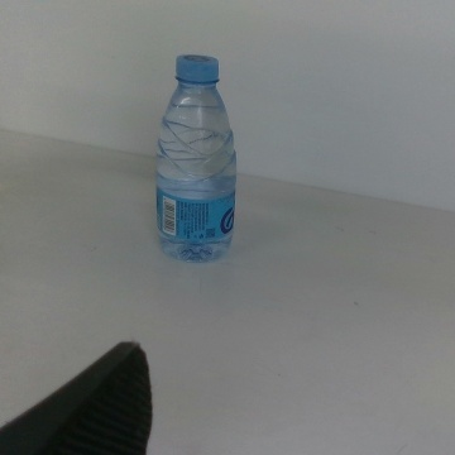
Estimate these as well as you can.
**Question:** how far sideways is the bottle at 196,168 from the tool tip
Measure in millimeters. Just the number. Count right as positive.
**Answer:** -84

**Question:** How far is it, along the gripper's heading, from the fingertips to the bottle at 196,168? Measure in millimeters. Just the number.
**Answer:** 329

